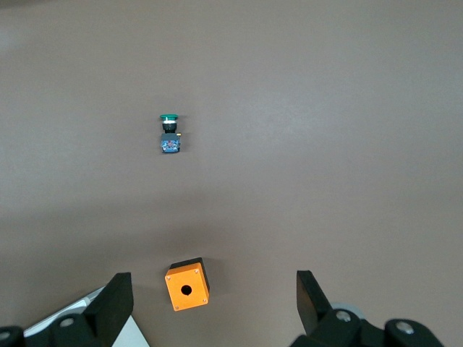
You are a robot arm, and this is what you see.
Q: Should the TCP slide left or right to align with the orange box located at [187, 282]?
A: left
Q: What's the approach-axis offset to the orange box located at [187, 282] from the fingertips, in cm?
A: 37.8cm
